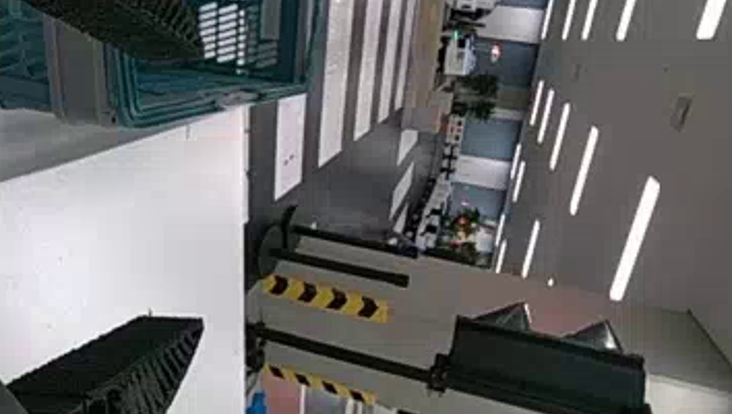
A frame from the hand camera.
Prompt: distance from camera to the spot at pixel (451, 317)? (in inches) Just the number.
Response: 105

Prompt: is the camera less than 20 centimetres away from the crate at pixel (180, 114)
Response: No

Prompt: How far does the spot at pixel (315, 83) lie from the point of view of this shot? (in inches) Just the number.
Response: 119

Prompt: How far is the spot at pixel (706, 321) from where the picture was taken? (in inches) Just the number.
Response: 108

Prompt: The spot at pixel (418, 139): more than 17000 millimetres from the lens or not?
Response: No

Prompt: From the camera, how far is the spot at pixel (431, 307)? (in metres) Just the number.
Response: 2.75

